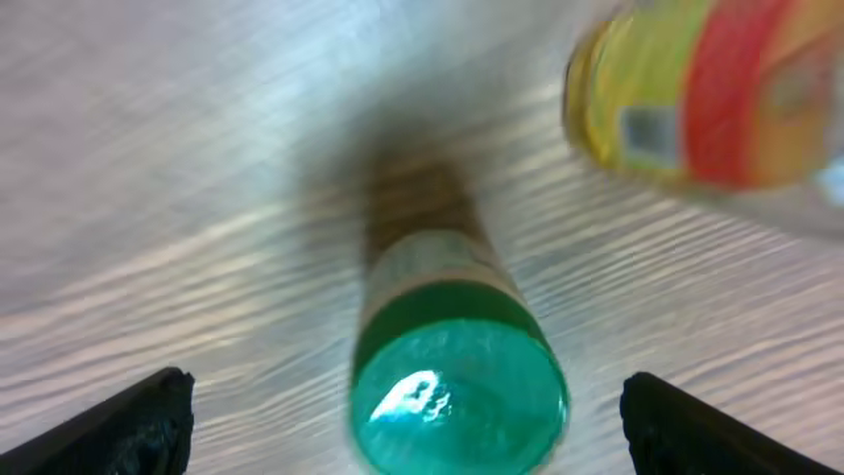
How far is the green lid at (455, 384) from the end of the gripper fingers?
About 2.7 cm straight-line.
